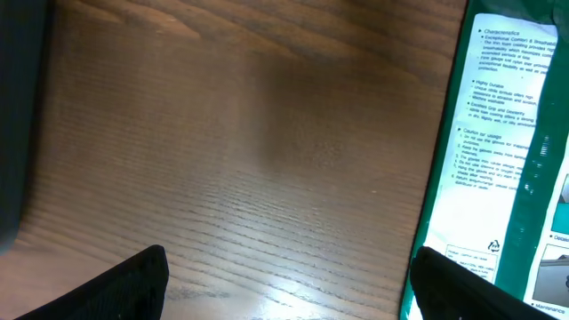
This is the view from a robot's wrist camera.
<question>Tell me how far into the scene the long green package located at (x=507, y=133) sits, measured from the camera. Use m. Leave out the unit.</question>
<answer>0.187</answer>
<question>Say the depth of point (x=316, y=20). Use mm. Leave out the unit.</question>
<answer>203</answer>
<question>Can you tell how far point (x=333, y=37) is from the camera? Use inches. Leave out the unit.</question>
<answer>8.0</answer>
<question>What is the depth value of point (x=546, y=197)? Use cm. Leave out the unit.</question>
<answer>18.6</answer>
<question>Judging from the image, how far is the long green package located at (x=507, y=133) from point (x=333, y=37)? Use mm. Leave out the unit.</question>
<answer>132</answer>
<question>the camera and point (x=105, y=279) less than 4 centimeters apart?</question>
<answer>no</answer>
